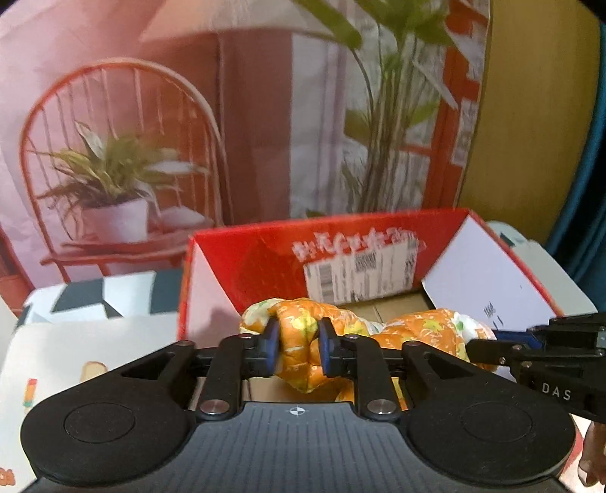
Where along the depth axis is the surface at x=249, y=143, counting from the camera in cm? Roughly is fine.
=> Approx. 44 cm
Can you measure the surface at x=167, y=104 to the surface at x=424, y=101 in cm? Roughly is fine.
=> Approx. 44 cm
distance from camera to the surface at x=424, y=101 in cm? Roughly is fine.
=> Approx. 43 cm
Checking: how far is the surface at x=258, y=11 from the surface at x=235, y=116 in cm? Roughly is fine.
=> Approx. 18 cm
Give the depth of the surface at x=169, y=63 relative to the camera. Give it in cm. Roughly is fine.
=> Approx. 32 cm
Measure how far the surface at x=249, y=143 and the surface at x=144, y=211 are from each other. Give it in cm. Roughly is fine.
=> Approx. 23 cm
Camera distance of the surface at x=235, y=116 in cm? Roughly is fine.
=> Approx. 40 cm
